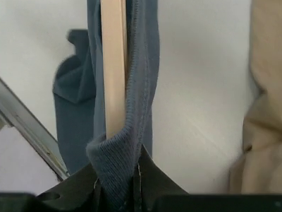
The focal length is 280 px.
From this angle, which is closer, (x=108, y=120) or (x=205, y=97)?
(x=108, y=120)

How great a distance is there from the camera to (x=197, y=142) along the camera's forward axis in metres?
0.497

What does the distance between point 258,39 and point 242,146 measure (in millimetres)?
195

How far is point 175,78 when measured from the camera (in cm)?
52.4

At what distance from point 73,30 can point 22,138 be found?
231 mm

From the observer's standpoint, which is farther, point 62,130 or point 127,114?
point 62,130

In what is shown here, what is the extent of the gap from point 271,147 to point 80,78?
1.094ft

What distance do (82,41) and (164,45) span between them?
155 mm

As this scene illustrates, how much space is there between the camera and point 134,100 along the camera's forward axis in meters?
0.091

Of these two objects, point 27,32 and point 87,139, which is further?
point 27,32

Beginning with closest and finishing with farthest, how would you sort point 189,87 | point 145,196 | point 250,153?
1. point 145,196
2. point 250,153
3. point 189,87

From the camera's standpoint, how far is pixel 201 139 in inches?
19.60

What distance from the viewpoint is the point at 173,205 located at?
0.038 meters

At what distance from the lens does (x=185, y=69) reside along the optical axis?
52.5 centimetres

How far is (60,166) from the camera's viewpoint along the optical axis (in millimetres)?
520

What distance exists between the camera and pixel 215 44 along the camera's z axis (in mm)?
527

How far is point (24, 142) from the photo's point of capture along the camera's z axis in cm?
53.4

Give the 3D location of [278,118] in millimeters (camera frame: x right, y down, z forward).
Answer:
(222, 20, 445)

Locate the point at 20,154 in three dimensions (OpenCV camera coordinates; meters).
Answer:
(-0.235, 0.094, 0.531)

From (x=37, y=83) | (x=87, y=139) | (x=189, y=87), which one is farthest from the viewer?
(x=37, y=83)

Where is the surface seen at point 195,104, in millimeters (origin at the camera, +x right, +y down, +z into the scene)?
(99, -2, 511)

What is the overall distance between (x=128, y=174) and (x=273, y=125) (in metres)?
0.431

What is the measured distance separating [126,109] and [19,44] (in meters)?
0.563
